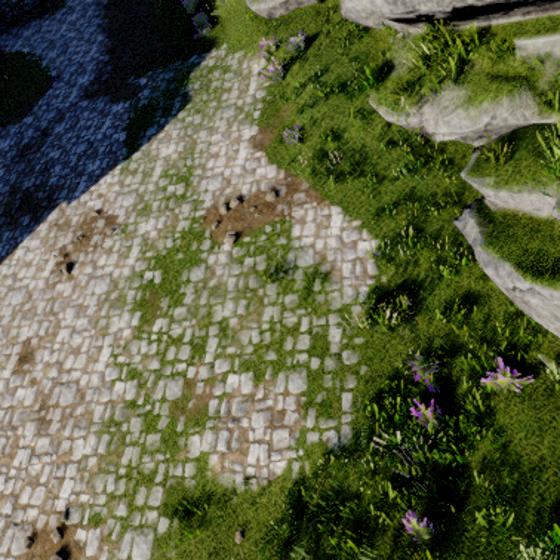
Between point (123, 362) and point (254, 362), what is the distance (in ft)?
10.7

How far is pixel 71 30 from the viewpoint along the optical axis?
22148 millimetres

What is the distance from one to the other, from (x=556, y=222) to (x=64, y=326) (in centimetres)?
1135

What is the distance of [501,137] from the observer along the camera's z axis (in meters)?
9.17

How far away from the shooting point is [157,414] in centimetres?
1038

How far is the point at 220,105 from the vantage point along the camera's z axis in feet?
47.8

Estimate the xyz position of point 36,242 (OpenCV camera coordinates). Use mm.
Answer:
(-7135, -1220, 14745)

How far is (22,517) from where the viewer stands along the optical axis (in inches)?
414

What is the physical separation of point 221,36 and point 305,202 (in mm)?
9317

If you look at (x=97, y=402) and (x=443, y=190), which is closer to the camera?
(x=443, y=190)

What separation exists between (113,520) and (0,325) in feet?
21.8

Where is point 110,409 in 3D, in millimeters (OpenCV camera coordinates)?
(-3573, 2705, 10898)

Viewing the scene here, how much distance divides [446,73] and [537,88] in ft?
7.18

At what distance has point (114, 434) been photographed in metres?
10.6

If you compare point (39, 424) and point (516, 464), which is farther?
point (39, 424)

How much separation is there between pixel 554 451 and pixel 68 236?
13.1 m

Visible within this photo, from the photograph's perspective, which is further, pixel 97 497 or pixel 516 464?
pixel 97 497

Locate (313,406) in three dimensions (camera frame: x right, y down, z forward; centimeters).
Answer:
(67, 231, 909)

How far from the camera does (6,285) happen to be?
14.3 m

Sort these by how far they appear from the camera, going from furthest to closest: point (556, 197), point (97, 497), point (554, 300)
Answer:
1. point (97, 497)
2. point (556, 197)
3. point (554, 300)

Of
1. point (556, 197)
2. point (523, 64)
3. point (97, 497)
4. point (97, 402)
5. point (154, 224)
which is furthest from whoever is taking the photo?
point (154, 224)

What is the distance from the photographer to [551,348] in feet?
25.4

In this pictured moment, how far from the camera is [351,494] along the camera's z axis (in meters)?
8.17
